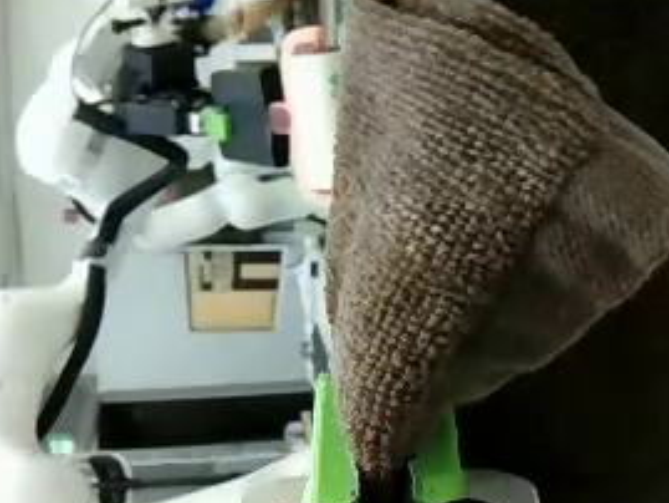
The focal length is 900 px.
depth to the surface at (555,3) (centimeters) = 13.1
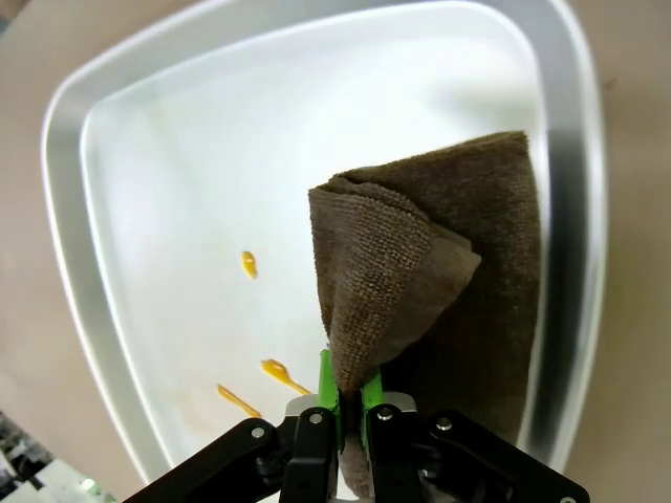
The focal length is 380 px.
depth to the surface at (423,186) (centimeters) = 11.4
